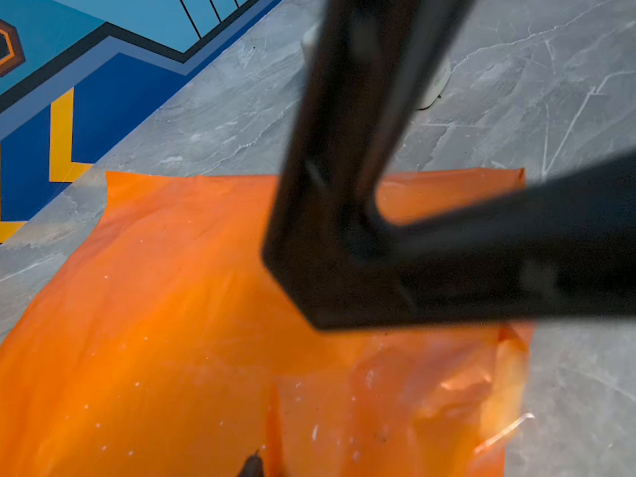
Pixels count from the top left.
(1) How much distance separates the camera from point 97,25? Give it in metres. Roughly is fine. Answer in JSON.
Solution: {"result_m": 0.42}
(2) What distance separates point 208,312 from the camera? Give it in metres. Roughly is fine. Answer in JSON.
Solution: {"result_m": 0.13}
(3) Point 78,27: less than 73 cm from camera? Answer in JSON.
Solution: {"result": true}
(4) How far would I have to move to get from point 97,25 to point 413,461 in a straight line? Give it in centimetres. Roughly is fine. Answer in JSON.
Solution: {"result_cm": 48}
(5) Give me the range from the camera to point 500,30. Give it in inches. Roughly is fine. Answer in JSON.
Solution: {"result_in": 13}
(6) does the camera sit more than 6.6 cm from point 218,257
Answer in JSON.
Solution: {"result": true}
